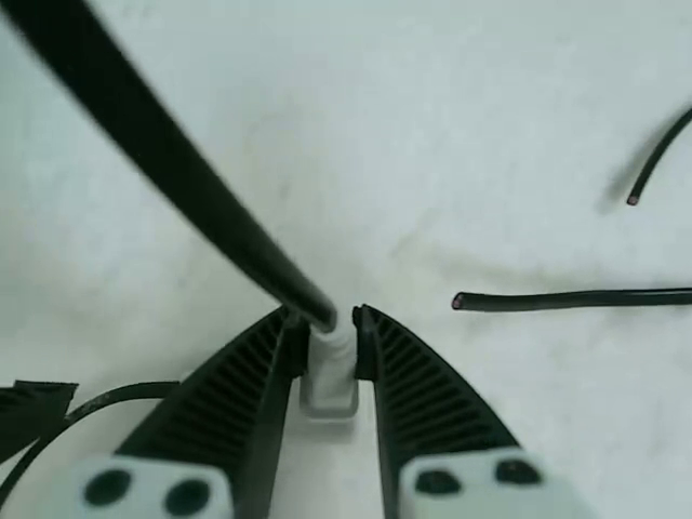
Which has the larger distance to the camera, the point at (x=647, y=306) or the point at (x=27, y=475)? The point at (x=27, y=475) is the more distant one.
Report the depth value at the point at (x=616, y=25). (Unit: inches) 6.6 in.
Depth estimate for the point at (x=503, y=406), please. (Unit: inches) It's 5.9 in away.
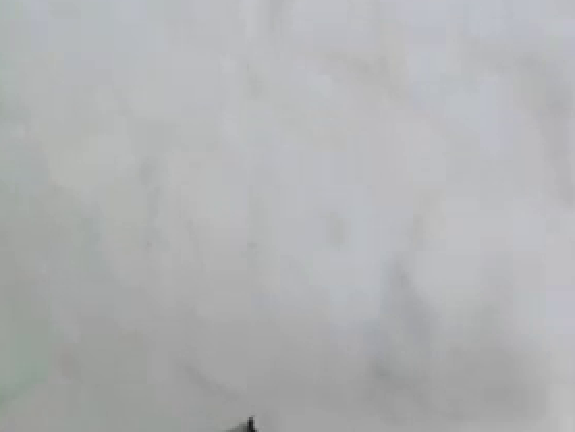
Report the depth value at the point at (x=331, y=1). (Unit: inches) 5.8 in.
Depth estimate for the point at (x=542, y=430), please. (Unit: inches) It's 5.5 in away.
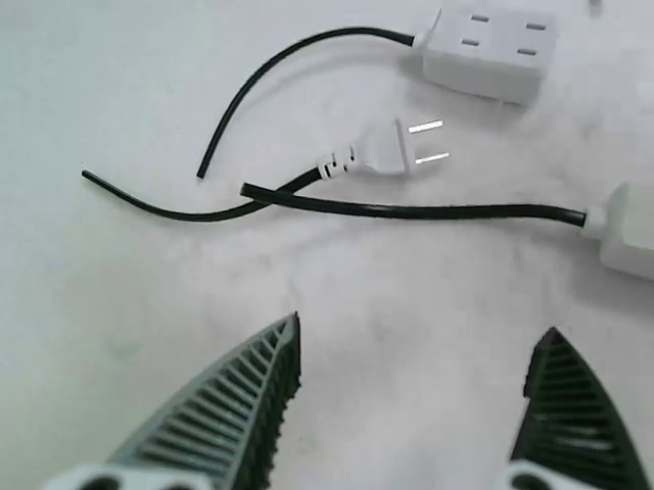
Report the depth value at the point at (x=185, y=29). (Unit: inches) 8.4 in.
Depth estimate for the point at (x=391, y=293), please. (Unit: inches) It's 6.5 in away.
